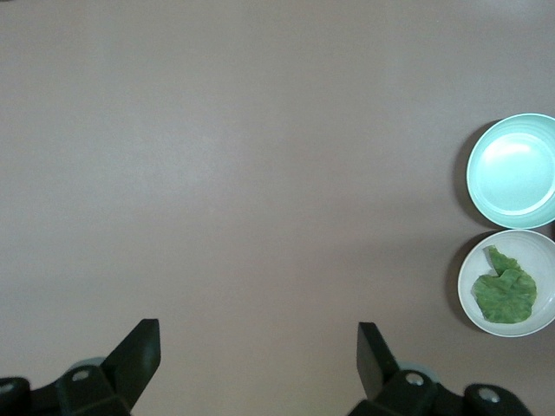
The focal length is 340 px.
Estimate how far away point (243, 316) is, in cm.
63.4
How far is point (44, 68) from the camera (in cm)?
59.4
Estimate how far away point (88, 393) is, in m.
0.097
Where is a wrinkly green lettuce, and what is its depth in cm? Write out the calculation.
Pixel: (506, 296)
Opposite edges: (493, 321), (517, 262)
Span in pixels = √((517 − 493)² + (321 − 262)²) = 64 px
Real span ≈ 11.6 cm
Distance from the camera = focal length × real span ÷ span in pixels = 340 × 11.6 ÷ 64 = 61.6 cm
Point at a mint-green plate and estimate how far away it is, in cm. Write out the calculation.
Pixel: (512, 162)
Opposite edges: (510, 117), (510, 227)
Span in pixels = 227 − 117 = 110 px
Real span ≈ 19.0 cm
Distance from the camera = focal length × real span ÷ span in pixels = 340 × 19.0 ÷ 110 = 58.7 cm
